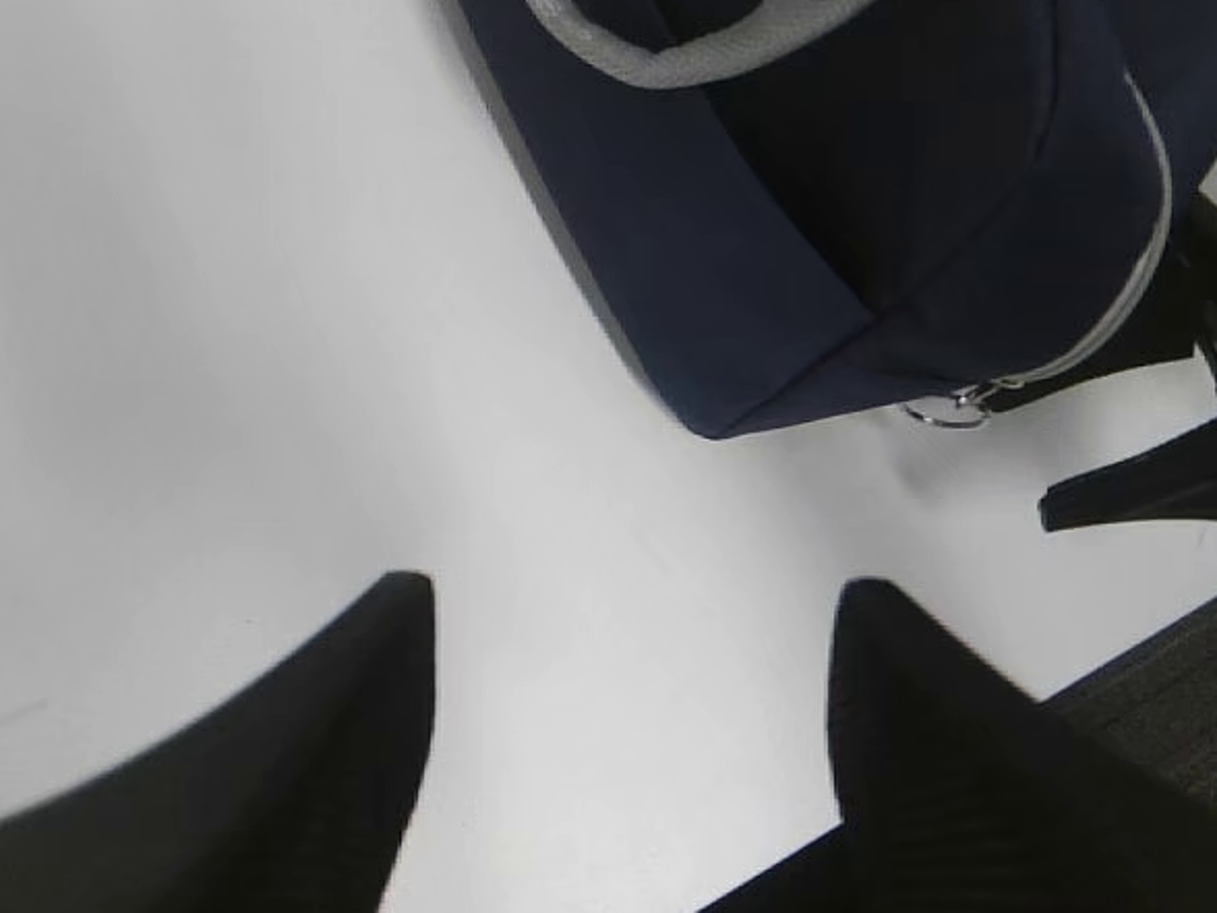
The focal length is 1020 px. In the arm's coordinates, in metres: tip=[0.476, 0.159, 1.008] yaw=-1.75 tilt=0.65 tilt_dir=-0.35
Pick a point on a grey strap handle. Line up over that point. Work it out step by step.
Grey strap handle: at (717, 61)
Going straight down, the gripper lands at: (541, 706)
Error right in the picture: about 0.030 m
Error up in the picture: about 0.154 m
Picture right, in the arm's axes = (cos(yaw), sin(yaw)) = (cos(-1.75), sin(-1.75)) = (-0.178, -0.984)
Picture up, in the arm's axes = (-sin(yaw), cos(yaw)) = (0.984, -0.178)
Move = error right * picture right + error up * picture up = 0.030 * (-0.178, -0.984) + 0.154 * (0.984, -0.178) = (0.146, -0.057) m
Goal = tip + move = (0.476, 0.159) + (0.146, -0.057) = (0.622, 0.102) m
Length of the move = sqrt(0.146^2 + (-0.057)^2) = 0.157 m
Lined up before the move (within 0.02 m)? 0.157 >= 0.02, so no
